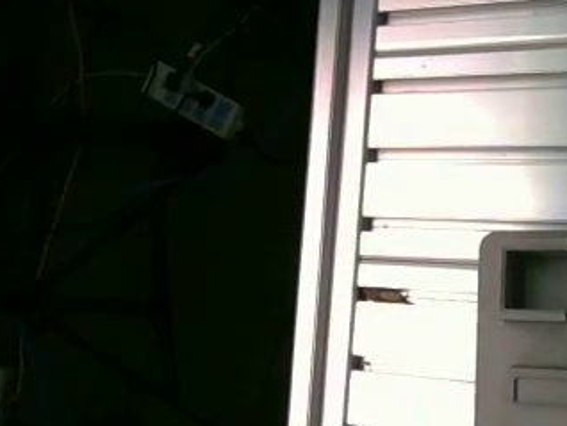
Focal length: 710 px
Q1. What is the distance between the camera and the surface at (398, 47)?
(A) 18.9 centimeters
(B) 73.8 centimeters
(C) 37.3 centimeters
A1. (C)

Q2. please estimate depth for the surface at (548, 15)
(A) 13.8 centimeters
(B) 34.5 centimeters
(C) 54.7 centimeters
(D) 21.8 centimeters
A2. (B)

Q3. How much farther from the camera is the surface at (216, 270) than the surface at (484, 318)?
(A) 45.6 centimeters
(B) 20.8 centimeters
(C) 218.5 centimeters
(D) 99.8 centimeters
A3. (D)

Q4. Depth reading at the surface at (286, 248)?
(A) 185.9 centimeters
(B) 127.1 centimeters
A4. (B)

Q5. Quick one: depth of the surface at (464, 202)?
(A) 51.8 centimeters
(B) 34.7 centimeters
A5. (B)

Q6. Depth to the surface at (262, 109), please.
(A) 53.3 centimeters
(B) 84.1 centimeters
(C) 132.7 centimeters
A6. (C)

